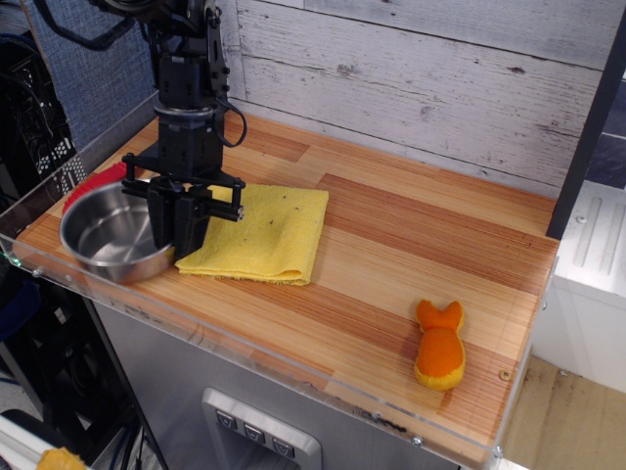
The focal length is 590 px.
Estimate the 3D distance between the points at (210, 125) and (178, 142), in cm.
2.8
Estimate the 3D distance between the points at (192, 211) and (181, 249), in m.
0.034
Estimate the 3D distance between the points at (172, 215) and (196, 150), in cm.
6.2
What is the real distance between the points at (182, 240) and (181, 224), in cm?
1.3
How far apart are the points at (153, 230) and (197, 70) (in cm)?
12.6
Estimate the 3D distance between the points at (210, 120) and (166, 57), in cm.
5.3
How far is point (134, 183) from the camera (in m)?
0.450
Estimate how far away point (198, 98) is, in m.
0.401
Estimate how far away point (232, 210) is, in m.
0.422
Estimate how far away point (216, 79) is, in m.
0.407
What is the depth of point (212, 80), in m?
0.400
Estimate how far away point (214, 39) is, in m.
0.389
